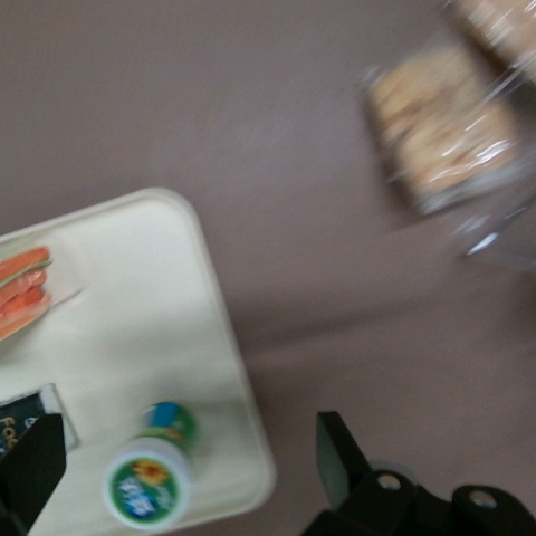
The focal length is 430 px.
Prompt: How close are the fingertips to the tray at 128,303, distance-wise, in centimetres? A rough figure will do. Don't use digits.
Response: twenty centimetres

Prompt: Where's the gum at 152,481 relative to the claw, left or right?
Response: left

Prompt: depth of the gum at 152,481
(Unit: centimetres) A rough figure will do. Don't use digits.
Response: twenty-six centimetres

